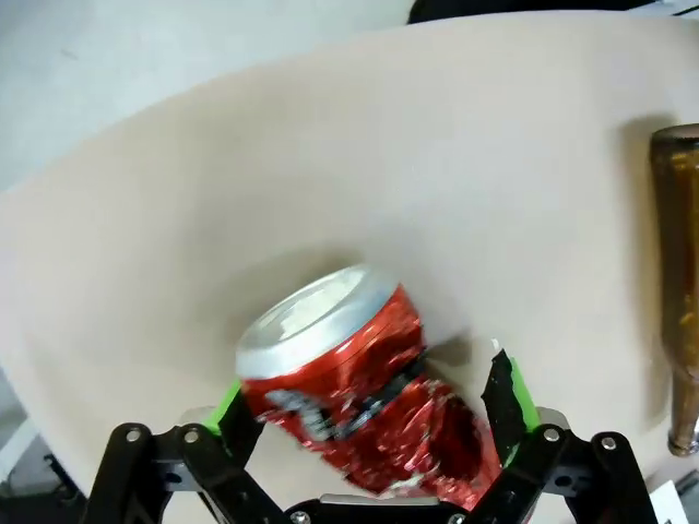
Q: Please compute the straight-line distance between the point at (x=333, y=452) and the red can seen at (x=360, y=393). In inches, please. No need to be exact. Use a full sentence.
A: Measured point to point, the point at (x=333, y=452) and the red can seen at (x=360, y=393) are 1 inch apart.
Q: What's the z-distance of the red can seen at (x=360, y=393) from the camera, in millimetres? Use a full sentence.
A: The red can seen at (x=360, y=393) is at a depth of 110 millimetres.
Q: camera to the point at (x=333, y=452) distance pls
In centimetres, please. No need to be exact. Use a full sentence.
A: Measured from the camera, the point at (x=333, y=452) is 12 centimetres away.
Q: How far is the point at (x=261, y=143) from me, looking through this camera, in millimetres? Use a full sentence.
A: The range from the camera to the point at (x=261, y=143) is 124 millimetres.
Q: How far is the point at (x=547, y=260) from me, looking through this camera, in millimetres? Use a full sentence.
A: The point at (x=547, y=260) lies at roughly 146 millimetres from the camera.
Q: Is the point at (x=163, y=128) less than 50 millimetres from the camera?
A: no
